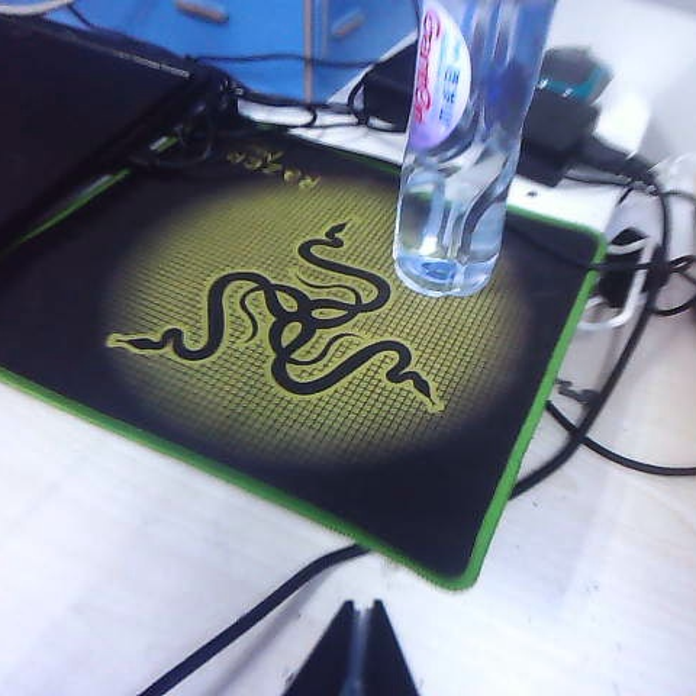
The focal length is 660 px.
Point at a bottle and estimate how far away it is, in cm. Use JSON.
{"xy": [480, 47], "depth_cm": 26.1}
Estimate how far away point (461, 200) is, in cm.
31.2
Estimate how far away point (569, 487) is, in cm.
36.2
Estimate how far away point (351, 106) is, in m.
0.477
